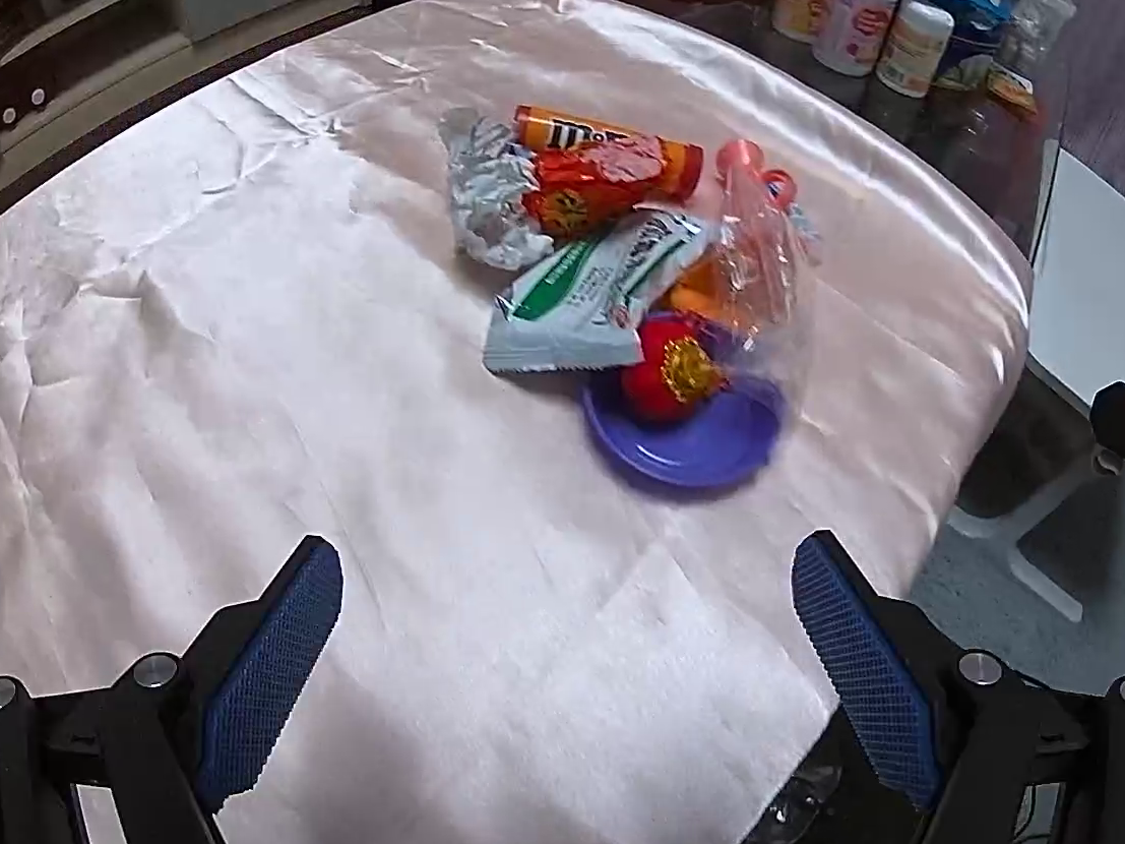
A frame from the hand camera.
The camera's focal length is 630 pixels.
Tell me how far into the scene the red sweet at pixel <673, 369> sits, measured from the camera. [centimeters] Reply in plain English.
In camera coordinates, the red sweet at pixel <673, 369> has a depth of 22.2 cm.
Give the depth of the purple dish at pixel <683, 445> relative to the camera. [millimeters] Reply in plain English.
The camera is separated from the purple dish at pixel <683, 445> by 235 mm.
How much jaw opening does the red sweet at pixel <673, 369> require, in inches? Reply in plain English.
The red sweet at pixel <673, 369> has a width of 1.4 in.
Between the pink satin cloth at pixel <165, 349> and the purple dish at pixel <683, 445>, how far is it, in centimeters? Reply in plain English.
The estimated distance from the pink satin cloth at pixel <165, 349> to the purple dish at pixel <683, 445> is 23.1 cm.
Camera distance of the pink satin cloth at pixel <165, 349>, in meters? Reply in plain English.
Relative to the camera, the pink satin cloth at pixel <165, 349> sits at a depth of 0.243 m.
